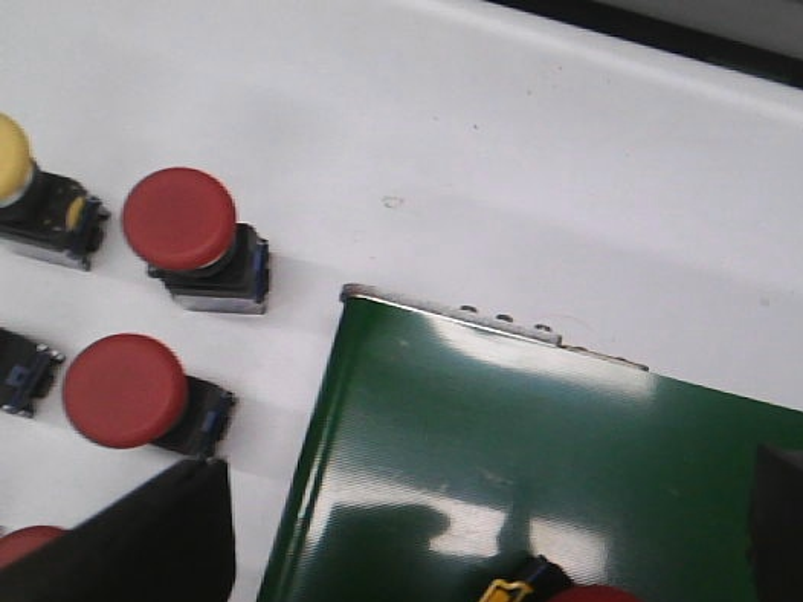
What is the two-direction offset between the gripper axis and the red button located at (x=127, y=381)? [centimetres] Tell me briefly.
It's 11.5cm left and 2.8cm down in the gripper's frame.
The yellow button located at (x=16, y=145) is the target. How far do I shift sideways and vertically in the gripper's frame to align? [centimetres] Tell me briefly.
It's 15.9cm left and 4.2cm up.
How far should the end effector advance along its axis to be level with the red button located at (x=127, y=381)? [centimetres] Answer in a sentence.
The remaining forward travel before the fingers are even with the red button located at (x=127, y=381) is 12.8cm.
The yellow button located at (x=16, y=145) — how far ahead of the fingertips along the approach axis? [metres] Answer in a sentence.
Projected onto the approach axis, the distance from the fingertips to the yellow button located at (x=16, y=145) comes to 0.170m.
